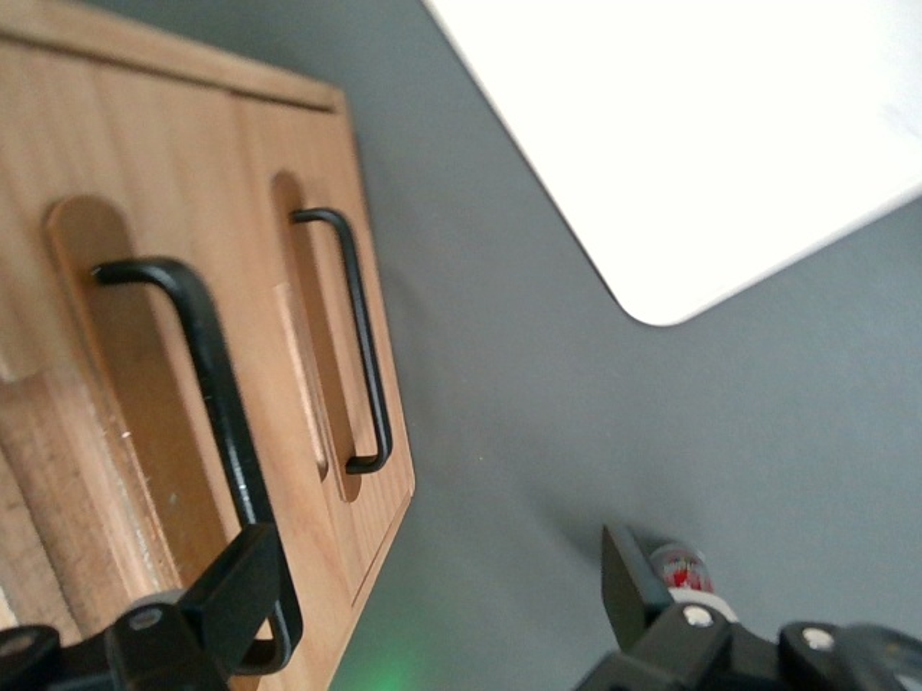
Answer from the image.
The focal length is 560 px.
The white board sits 386 mm from the camera.
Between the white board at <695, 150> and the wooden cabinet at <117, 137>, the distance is 348 mm.
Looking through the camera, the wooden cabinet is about 193 mm away.
